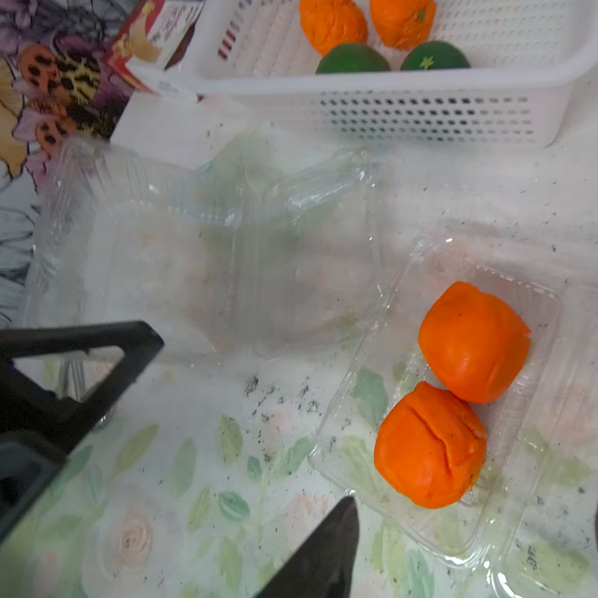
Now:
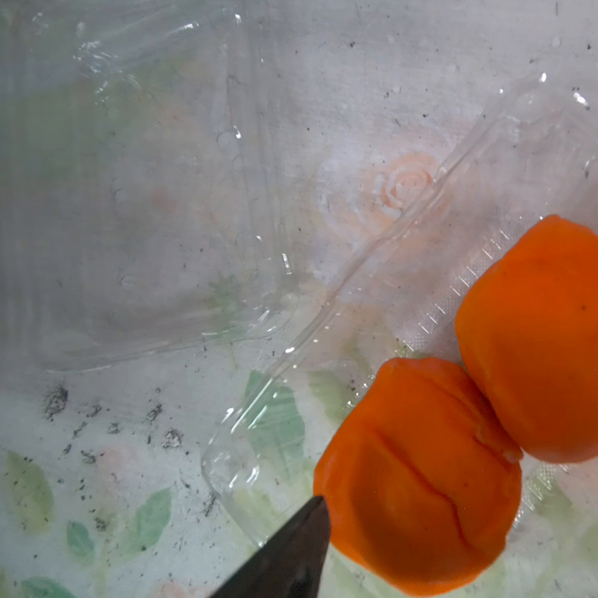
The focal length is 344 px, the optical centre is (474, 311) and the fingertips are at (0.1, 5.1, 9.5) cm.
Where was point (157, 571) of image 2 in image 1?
[296, 488]
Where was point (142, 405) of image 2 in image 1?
[298, 386]
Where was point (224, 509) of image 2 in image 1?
[338, 448]
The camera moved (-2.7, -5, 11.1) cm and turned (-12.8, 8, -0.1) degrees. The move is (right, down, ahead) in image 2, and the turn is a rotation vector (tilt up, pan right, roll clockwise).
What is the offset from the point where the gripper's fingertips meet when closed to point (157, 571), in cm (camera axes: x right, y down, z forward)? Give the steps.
Match in image 1: (296, 488)
Lens distortion: small
With the camera's turn undone = (296, 488) rotated by (12.8, -8, 0.1) degrees = (249, 409)
Disparity in y = 409 - 571 = -162 px
Pixels from centre = 409 - 311 = 98 px
Depth = (focal length * move down - pixels from centre * move ahead) / disparity = (344 * (-5) - 98 * 11.1) / (-162) = (-1720 - 1087.8) / (-162) = -2807.8 / (-162) = 17.3 cm
Right of the camera ≈ -16.0 cm
Down from the camera ≈ 12.2 cm
From the fingertips = (right, down, depth) - fingertips = (-16.0, 12.2, 17.3) - (0.1, 5.1, 9.5) = (-16.1, 7.1, 7.8) cm
Would the fingertips close on that exact spot? no
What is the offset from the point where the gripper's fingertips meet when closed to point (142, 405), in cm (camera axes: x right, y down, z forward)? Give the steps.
Match in image 1: (298, 386)
Lens distortion: small
With the camera's turn undone = (298, 386) rotated by (12.8, -8, 0.1) degrees = (237, 311)
Disparity in x = 237 - 142 = 95 px
Pixels from centre = 237 - 474 = -237 px
Depth = (focal length * move right - pixels from centre * move ahead) / disparity = (344 * (-2.7) - (-237) * 11.1) / 95 = (-928.8 - (-2630.7)) / 95 = 1701.9 / 95 = 17.9 cm
Right of the camera ≈ -17.3 cm
Down from the camera ≈ 4.5 cm
From the fingertips = (right, down, depth) - fingertips = (-17.3, 4.5, 17.9) - (0.1, 5.1, 9.5) = (-17.4, -0.6, 8.4) cm
Would the fingertips close on that exact spot? no
